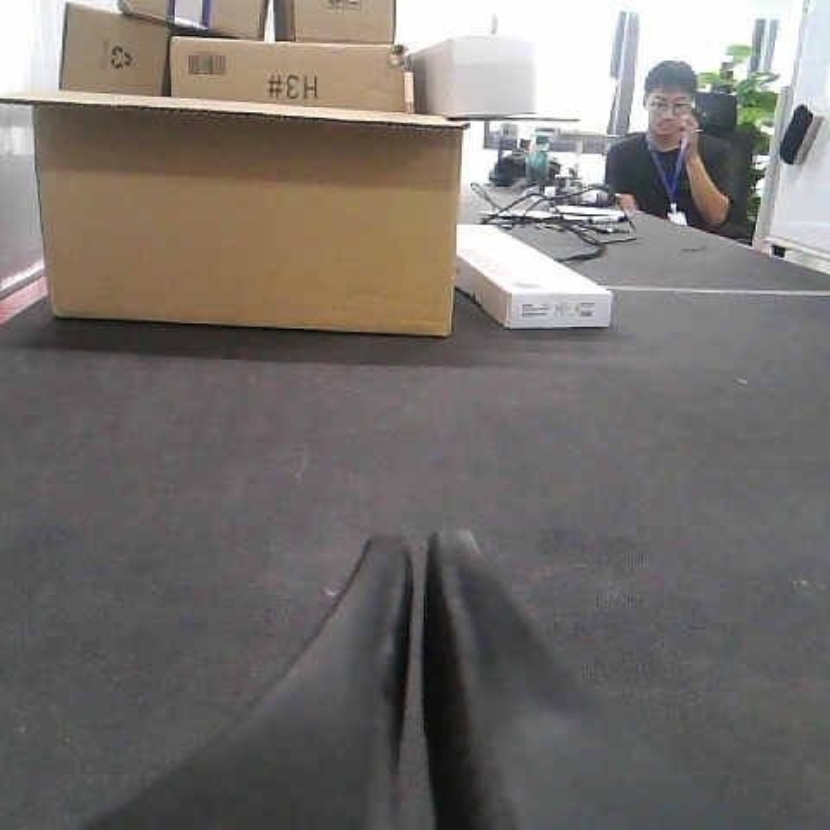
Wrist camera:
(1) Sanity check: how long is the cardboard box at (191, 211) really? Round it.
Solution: 17 inches, roughly.
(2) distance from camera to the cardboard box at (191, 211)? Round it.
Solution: Around 37 inches.
